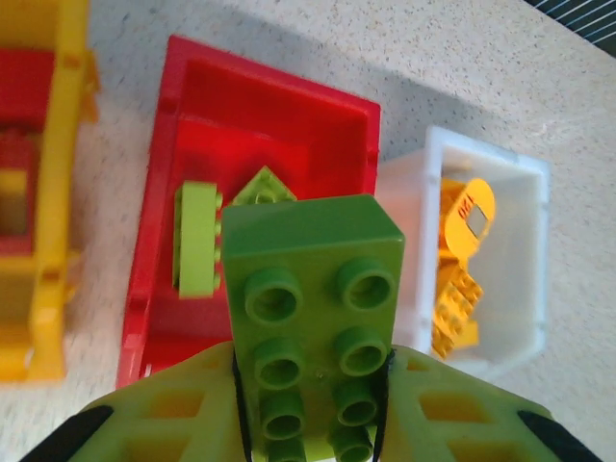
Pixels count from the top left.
Question: Estimate the camera's range to pixel x=156, y=148. Roughly is fine. Spell it out.
Answer: one hundred sixty-five millimetres

Question: What depth would a depth sensor at the camera report for pixel x=526, y=331? Roughly is fine. Spell it out.
Answer: two hundred seventy-seven millimetres

Question: camera distance: the red container @ x=259, y=126 less than the green lego brick @ x=309, y=288? Write 1 for yes and 0 for no.
Answer: 0

